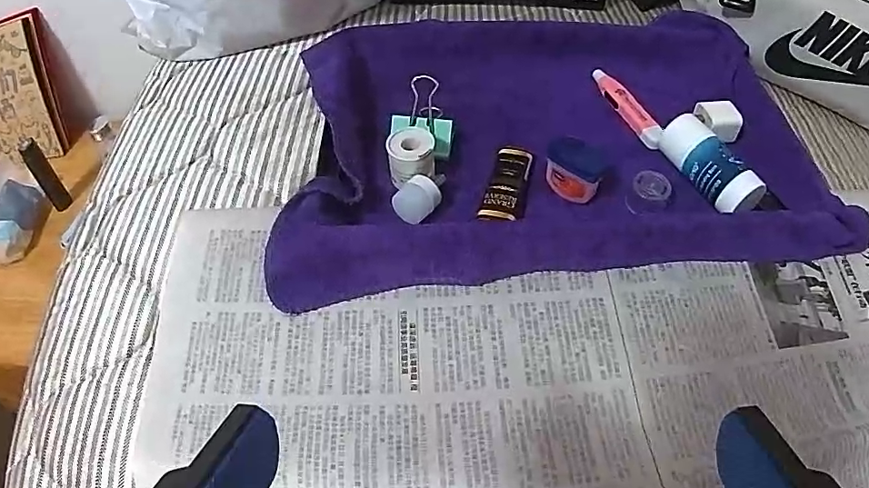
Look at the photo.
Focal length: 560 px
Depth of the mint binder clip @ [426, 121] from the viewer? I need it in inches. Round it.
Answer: 14 inches.
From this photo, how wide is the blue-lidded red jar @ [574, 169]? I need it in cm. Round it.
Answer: About 4 centimeters.
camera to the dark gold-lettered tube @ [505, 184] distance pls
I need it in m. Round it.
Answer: Roughly 0.34 meters from the viewpoint.
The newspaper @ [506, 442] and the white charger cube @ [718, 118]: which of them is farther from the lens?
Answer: The white charger cube, it's more distant.
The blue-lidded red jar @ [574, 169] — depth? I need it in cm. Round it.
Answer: Approximately 33 centimeters.
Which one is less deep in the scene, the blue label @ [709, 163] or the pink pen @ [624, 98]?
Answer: The blue label is in front.
